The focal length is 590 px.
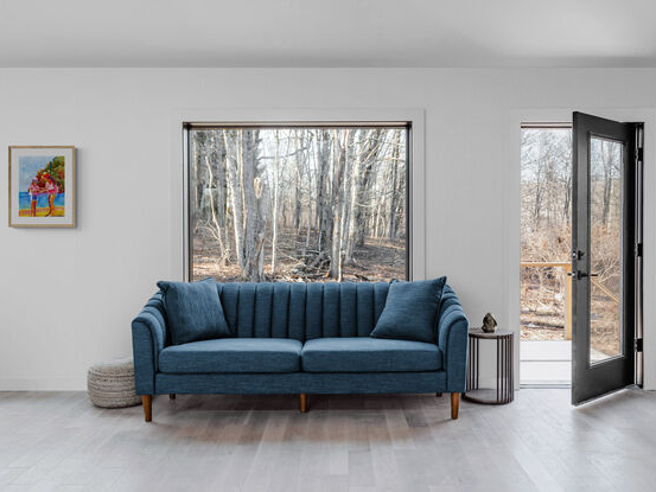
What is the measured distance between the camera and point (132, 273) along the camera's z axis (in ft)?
15.2

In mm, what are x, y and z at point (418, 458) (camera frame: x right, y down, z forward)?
(466, 1097, 3062)

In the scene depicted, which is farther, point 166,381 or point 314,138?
point 314,138

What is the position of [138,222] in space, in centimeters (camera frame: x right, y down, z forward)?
(-147, -18, 462)

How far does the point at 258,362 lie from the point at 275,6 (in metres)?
2.16

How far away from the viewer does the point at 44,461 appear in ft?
10.1

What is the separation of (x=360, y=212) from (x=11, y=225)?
2694 mm

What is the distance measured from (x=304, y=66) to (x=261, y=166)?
0.85 metres

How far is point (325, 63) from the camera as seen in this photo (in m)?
4.51

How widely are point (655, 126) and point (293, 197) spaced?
112 inches

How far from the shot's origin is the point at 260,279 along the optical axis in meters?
4.87

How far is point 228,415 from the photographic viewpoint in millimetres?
3870

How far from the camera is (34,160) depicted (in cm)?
458

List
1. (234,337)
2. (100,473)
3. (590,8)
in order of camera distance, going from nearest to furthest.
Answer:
(100,473) → (590,8) → (234,337)

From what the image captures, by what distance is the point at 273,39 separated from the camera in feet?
13.2

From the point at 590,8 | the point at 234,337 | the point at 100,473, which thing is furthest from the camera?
the point at 234,337

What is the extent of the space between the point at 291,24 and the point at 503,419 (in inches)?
112

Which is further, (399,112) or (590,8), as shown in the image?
(399,112)

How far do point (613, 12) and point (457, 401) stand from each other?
2565mm

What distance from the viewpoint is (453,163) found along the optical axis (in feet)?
15.1

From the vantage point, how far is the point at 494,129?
460 cm

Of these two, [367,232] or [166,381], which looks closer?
[166,381]

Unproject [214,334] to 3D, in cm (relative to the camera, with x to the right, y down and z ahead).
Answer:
(-79, 62, 413)
